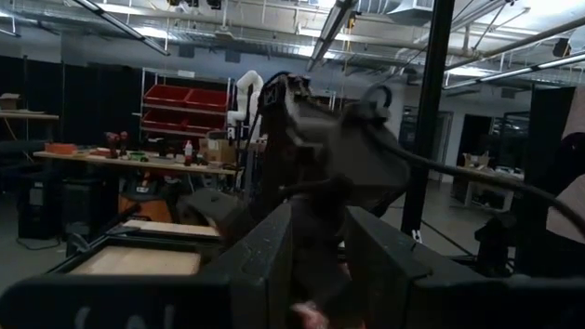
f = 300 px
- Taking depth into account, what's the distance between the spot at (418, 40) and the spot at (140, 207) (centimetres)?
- Estimated: 431.7 centimetres.
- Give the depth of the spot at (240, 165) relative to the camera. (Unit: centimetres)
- The spot at (240, 165) sits about 295.3 centimetres away.
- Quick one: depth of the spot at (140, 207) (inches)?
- I'd say 110.4 inches.
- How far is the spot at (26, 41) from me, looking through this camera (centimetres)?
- Estimated at 478.7 centimetres.
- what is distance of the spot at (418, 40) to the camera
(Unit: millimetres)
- About 4464 millimetres from the camera.
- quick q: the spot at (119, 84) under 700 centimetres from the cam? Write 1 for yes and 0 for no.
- 1
